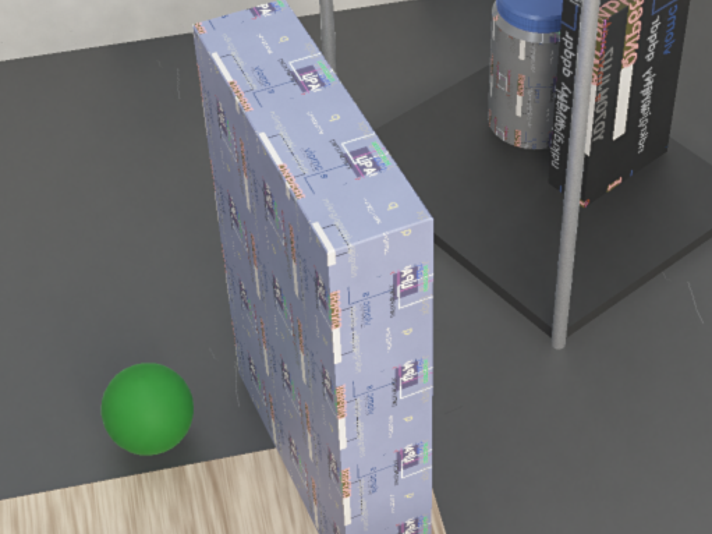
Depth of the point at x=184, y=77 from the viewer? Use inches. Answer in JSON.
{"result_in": 51}
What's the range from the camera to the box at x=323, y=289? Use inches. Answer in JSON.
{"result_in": 30}
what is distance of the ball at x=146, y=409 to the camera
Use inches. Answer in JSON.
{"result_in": 38}
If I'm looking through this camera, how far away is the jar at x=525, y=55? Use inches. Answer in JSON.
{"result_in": 44}
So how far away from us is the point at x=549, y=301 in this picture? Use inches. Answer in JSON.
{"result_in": 43}
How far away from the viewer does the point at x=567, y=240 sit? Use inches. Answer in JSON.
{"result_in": 39}
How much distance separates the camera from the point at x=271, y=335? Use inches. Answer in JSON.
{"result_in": 36}
